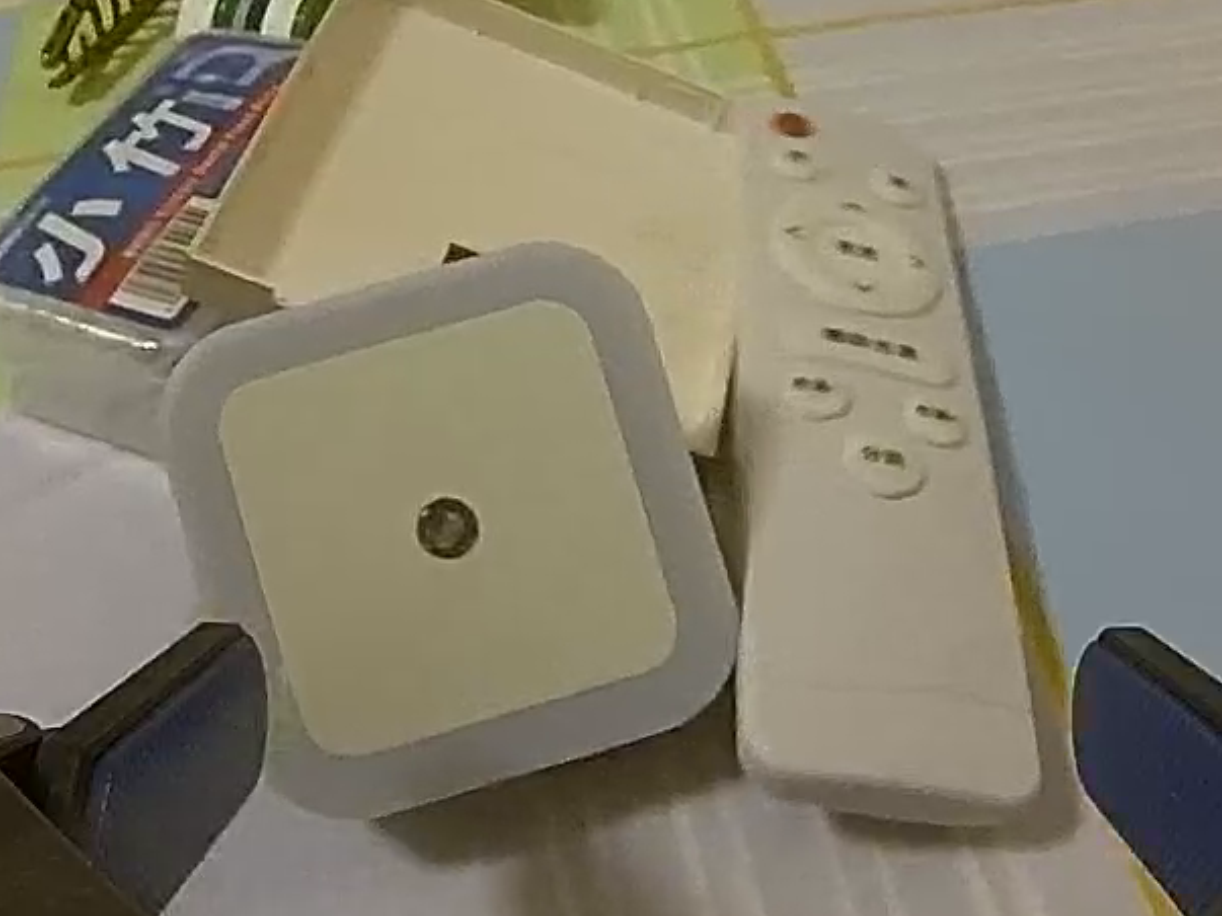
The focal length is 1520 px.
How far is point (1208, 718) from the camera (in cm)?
10.5
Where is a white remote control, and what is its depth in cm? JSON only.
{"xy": [882, 643], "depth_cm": 19.7}
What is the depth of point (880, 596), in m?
0.202
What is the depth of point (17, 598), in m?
0.231
